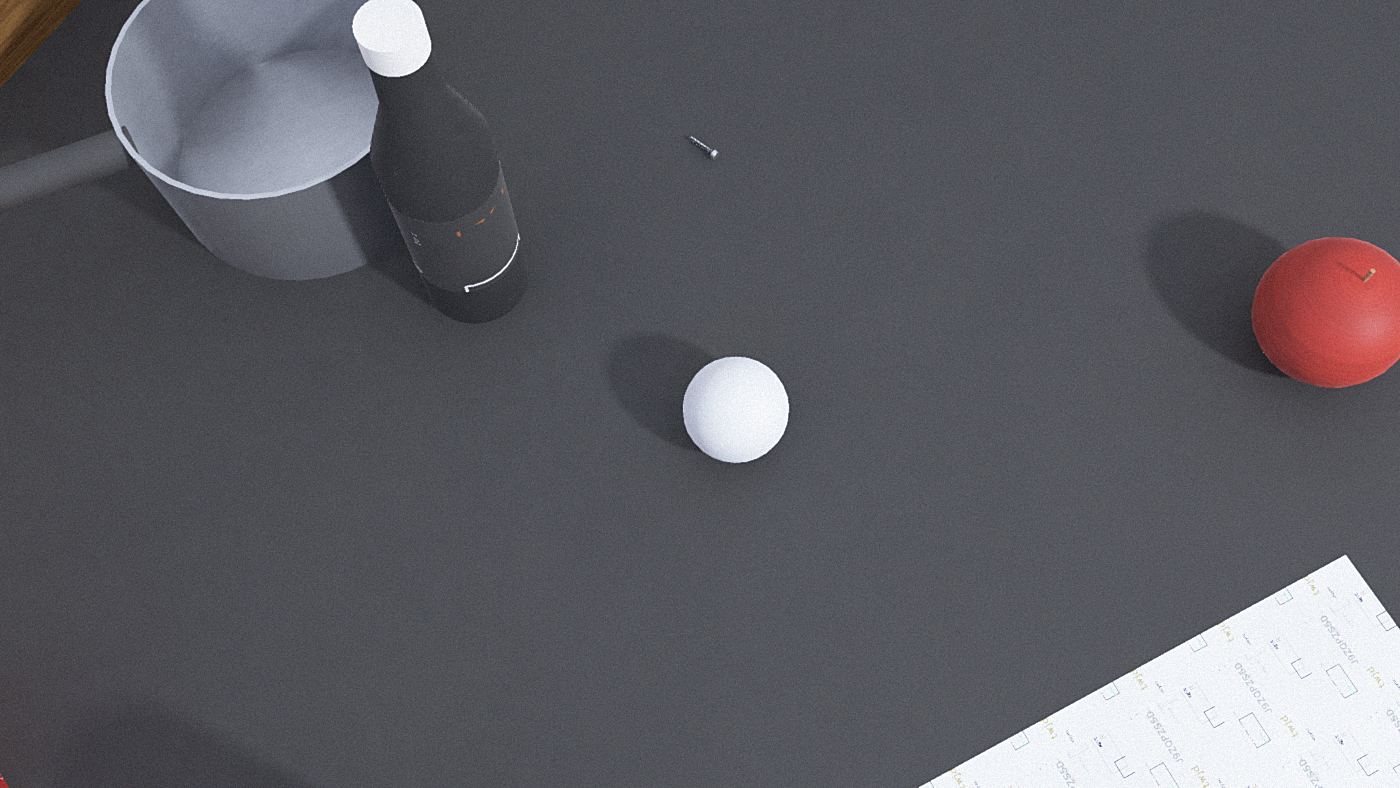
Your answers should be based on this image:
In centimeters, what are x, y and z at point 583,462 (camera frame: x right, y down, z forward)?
(-6.4, 3.8, 73.4)

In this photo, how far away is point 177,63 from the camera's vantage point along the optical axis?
785 millimetres

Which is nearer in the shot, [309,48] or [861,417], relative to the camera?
[861,417]

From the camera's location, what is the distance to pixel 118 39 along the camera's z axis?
732 mm

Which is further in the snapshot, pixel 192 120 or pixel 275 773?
pixel 192 120

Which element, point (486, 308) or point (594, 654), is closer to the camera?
point (594, 654)

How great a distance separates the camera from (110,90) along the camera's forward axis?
719 mm

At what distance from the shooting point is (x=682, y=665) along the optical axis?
0.690 metres

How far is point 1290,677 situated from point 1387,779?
6.4 centimetres

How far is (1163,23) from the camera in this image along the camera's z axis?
844mm

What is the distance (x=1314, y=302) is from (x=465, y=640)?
0.476 metres

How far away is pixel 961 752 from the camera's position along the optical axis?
0.671 meters

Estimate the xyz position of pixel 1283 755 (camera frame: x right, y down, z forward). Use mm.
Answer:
(293, 182, 669)

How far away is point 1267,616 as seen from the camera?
69.6 centimetres

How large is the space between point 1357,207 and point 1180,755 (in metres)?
0.350

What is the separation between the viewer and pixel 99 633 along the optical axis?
700mm

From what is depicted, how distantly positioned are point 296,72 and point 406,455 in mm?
269

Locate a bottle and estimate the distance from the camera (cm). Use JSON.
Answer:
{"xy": [439, 171], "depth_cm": 63.0}

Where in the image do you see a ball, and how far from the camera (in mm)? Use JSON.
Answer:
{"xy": [735, 409], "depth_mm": 686}
